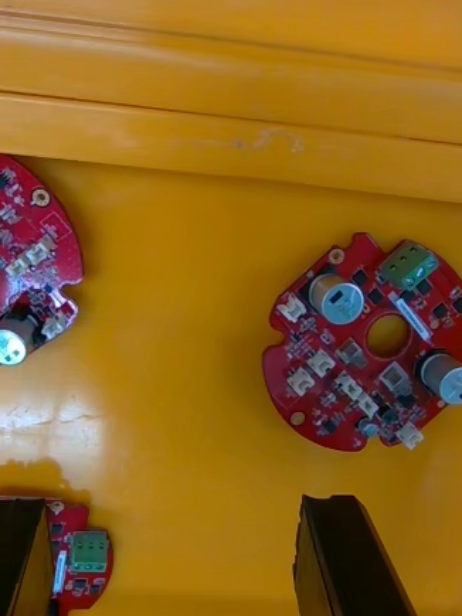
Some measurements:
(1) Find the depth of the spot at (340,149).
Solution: 143 mm
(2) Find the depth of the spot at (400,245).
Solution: 223 mm
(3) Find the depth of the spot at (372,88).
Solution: 138 mm
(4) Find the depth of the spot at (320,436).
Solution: 243 mm
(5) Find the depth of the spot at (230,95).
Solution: 134 mm
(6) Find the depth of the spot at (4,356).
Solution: 203 mm
